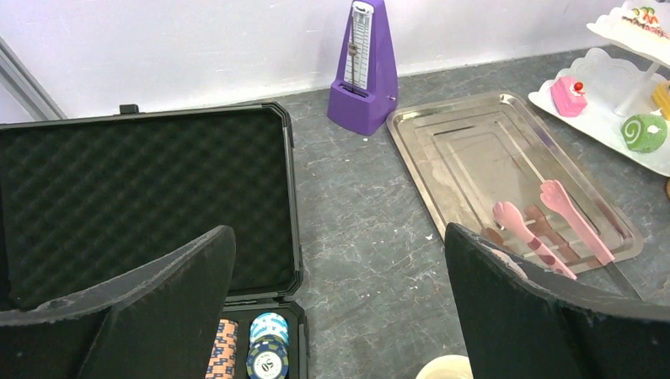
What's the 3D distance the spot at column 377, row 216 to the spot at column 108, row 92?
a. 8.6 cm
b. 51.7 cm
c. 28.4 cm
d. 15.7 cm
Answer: b. 51.7 cm
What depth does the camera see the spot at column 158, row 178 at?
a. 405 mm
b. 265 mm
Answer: a. 405 mm
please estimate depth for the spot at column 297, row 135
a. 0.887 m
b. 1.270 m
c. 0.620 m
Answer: c. 0.620 m
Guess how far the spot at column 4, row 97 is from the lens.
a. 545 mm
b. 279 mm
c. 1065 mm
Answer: a. 545 mm
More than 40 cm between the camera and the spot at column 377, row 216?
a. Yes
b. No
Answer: a. Yes
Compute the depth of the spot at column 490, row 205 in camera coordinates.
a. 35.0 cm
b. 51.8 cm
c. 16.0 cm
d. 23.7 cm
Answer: b. 51.8 cm
